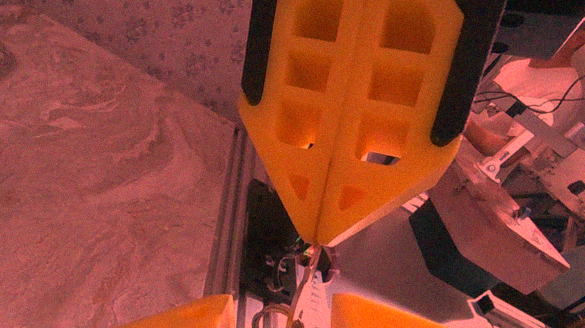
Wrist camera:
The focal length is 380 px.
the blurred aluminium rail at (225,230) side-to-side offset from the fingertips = left by 0.06 m
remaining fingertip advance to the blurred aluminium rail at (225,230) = 0.31 m
